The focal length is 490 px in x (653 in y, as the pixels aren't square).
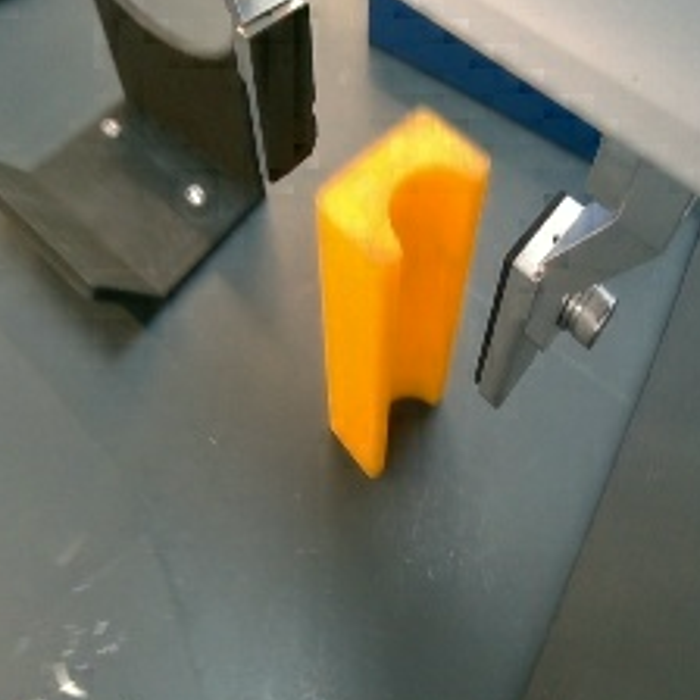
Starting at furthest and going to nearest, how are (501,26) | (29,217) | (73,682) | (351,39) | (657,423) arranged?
1. (351,39)
2. (29,217)
3. (657,423)
4. (73,682)
5. (501,26)

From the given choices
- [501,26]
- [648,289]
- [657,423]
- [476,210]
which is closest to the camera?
[501,26]

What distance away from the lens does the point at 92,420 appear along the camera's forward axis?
223mm

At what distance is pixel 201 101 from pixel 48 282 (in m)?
0.11

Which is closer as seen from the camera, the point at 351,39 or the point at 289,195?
the point at 289,195

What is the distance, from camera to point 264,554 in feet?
0.64

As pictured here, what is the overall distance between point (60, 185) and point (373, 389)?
225 millimetres

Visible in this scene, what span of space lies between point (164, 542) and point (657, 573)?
18.3 centimetres

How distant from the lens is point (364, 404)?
0.18 m

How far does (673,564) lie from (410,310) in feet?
0.36

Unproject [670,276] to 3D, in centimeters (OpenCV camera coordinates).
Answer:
(17.3, -3.0, 25.7)

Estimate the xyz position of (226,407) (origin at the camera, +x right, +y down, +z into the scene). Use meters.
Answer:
(-0.057, 0.020, 0.225)

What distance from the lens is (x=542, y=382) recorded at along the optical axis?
229mm

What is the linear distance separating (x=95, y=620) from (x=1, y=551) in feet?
0.16

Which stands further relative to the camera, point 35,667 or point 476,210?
point 35,667

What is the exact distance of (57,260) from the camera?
0.711 feet

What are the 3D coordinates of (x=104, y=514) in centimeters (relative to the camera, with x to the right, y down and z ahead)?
(-10.2, 5.1, 20.4)

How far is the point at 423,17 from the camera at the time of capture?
31.8 cm

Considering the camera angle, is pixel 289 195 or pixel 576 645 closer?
pixel 576 645

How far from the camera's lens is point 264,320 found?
0.25 meters

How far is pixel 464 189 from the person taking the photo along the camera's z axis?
147mm

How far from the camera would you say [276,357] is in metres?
0.24

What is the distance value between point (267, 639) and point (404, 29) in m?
0.29
